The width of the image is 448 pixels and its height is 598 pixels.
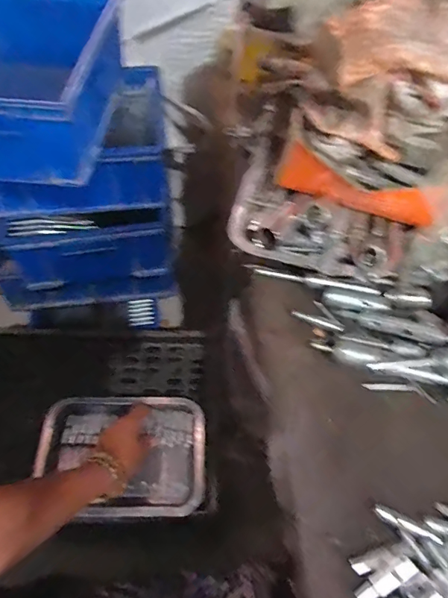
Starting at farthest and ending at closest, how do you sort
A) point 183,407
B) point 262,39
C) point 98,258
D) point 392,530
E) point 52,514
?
point 98,258
point 183,407
point 262,39
point 52,514
point 392,530

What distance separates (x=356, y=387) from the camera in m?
0.441

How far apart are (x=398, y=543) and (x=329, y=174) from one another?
0.363 meters

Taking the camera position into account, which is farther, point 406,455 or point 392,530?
point 406,455

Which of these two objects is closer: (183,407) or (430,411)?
(430,411)

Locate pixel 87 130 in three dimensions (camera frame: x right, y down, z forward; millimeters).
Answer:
(-201, -248, 638)

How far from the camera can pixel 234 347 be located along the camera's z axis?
3.005 ft

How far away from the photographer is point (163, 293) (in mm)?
1074

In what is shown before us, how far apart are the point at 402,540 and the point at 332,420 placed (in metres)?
0.110

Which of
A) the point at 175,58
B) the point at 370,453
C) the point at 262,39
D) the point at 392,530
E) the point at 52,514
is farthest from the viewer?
the point at 175,58

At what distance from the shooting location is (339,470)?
0.393 meters

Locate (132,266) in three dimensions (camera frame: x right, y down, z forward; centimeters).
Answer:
(-18.6, -6.5, 87.5)

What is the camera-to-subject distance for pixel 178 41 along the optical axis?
2.961ft

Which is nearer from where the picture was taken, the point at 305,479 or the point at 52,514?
the point at 305,479

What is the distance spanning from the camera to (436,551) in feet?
1.128

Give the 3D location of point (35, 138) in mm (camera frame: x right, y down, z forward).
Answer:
(-255, -217, 583)

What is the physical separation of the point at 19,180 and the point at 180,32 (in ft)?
1.598

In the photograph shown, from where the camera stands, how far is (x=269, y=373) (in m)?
0.444

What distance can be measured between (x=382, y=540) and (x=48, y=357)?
68.8 centimetres

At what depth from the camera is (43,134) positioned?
58.4 cm

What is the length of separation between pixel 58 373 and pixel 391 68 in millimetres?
738

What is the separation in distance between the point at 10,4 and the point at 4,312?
79.6 cm

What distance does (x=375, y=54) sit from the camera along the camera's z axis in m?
0.433
